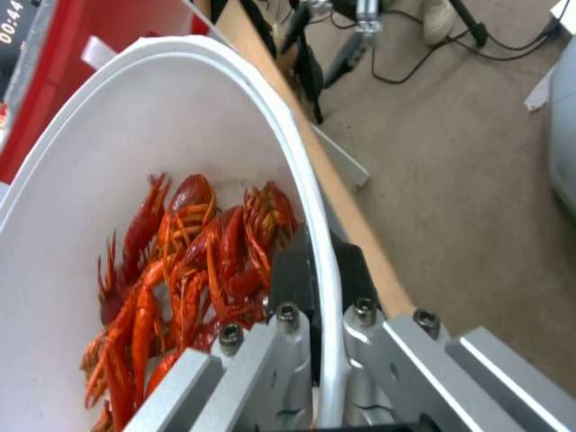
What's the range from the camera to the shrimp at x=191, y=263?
Maybe 186 millimeters.

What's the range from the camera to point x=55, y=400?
Maybe 200 millimeters.

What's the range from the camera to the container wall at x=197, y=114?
Maybe 192 millimeters.

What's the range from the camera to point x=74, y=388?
Maybe 206 millimeters.

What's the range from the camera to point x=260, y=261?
Maybe 173 millimeters.

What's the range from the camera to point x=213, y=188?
Maybe 222 millimeters.

